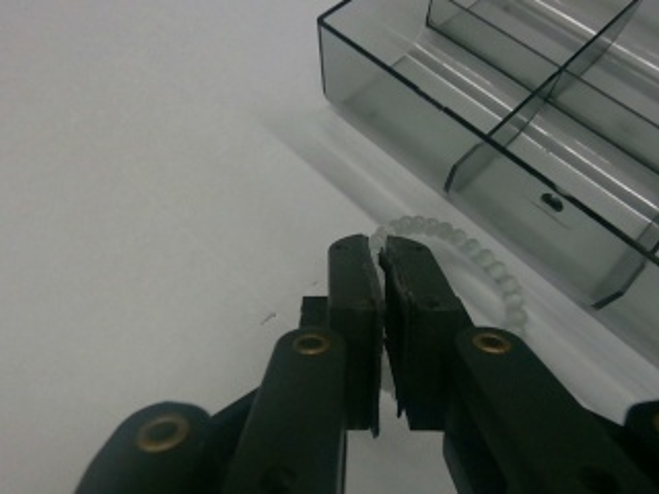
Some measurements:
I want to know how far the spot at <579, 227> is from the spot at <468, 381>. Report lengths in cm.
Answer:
It comes to 7.3 cm.
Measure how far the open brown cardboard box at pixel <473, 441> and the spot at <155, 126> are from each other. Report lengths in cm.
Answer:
I can't see the open brown cardboard box here.
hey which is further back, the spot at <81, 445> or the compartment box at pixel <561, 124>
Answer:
The compartment box at pixel <561, 124> is the more distant one.
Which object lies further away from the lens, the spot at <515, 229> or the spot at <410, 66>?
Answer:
It's the spot at <410, 66>.
